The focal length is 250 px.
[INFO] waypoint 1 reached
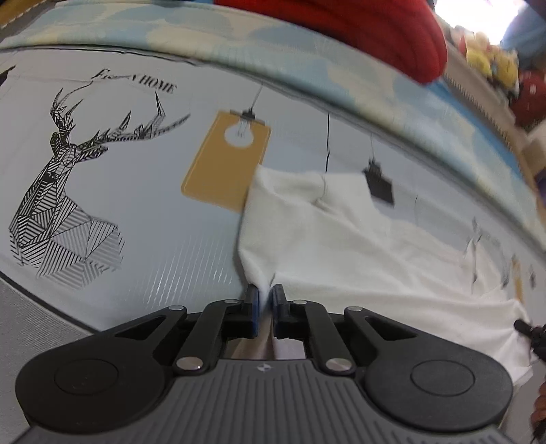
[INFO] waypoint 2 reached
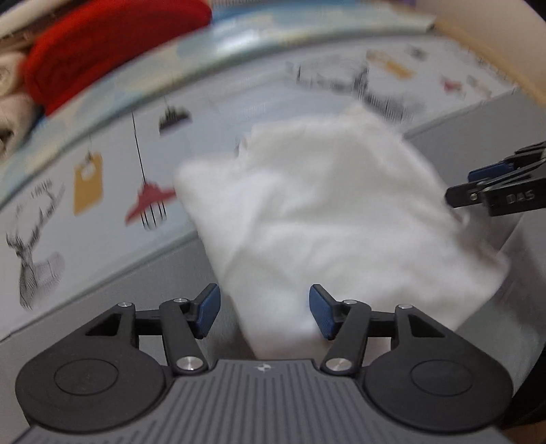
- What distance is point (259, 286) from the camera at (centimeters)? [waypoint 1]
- It's about 16.7 cm away.
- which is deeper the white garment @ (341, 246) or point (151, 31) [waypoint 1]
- Point (151, 31) sits farther back.
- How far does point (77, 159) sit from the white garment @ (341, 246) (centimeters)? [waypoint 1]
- Straight line: 24.9 cm.
